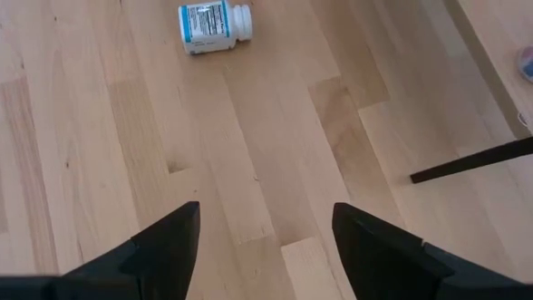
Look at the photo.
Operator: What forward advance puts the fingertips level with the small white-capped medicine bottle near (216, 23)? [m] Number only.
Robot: 0.277
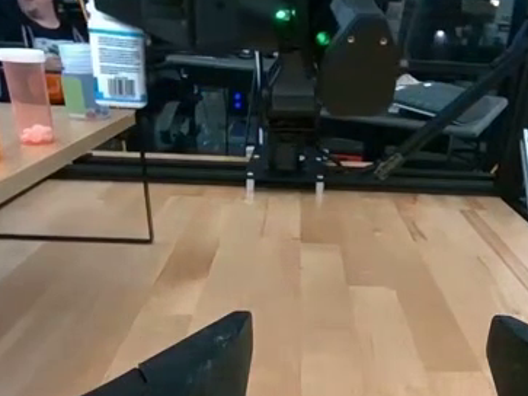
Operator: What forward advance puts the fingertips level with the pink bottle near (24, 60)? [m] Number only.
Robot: 0.265
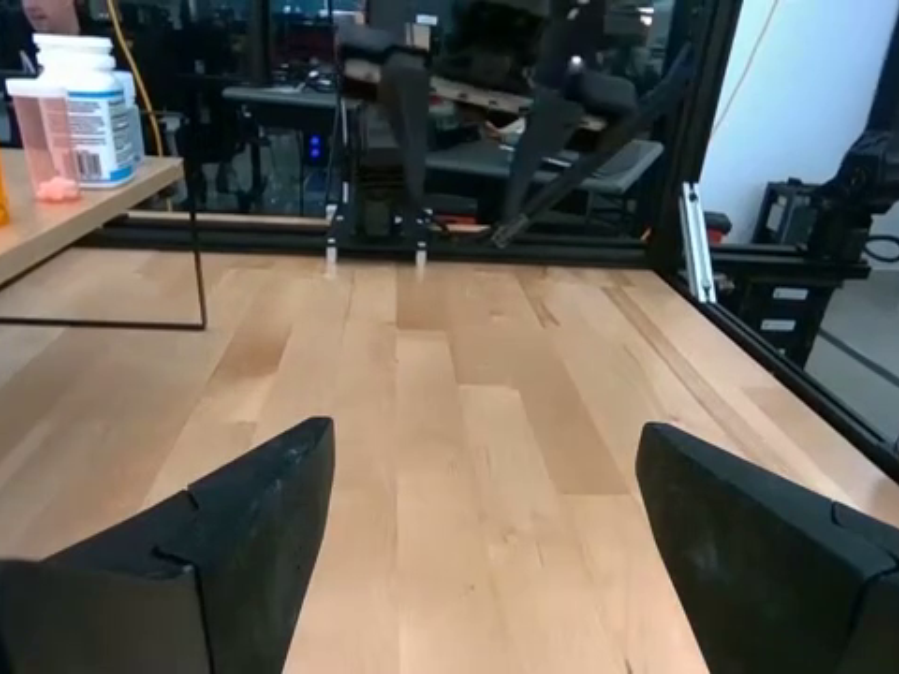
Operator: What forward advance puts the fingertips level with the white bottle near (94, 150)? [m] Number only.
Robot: 0.306
